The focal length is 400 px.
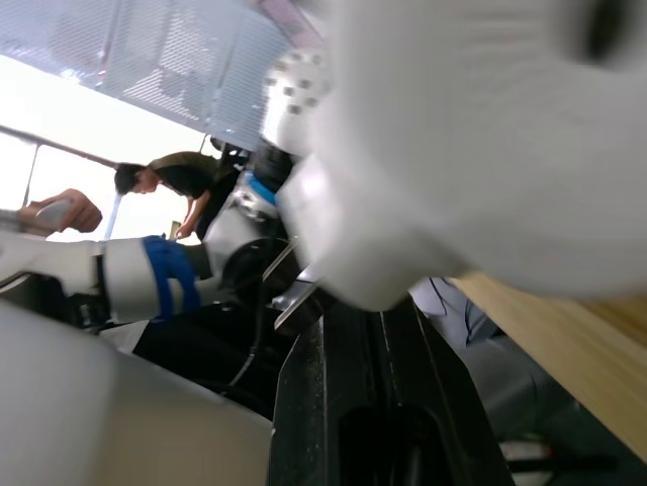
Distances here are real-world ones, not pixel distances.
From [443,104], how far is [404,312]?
0.121 feet

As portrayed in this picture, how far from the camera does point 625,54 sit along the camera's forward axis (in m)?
0.056

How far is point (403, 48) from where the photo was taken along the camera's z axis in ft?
0.202

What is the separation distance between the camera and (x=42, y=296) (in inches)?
10.39

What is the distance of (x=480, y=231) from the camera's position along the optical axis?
63 mm

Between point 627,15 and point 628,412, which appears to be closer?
point 627,15

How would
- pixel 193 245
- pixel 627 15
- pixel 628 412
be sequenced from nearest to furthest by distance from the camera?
pixel 627 15
pixel 628 412
pixel 193 245

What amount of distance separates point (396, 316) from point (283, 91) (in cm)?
21.7

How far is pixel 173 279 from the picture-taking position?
30.0cm

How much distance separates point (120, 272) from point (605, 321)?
0.345 meters

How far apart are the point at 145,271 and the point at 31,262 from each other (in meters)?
0.071

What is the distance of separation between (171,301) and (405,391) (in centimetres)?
27.4

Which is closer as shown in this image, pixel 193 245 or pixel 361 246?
pixel 361 246

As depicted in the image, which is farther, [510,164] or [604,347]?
[604,347]

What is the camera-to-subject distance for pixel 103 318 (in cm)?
28.0

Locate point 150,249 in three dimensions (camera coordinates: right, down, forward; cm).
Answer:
(-13.4, 0.5, 30.2)

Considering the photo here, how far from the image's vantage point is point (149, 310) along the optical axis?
0.297 metres

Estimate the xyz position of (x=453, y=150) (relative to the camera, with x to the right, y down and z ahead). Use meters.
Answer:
(0.020, -0.015, 0.062)

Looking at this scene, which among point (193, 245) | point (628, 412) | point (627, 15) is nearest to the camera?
point (627, 15)

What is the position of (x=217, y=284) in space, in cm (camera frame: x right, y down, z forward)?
(-8.5, 3.3, 31.5)

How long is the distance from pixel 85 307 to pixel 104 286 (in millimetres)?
18

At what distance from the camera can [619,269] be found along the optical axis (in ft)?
0.199

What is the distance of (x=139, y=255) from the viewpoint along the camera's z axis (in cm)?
29.5
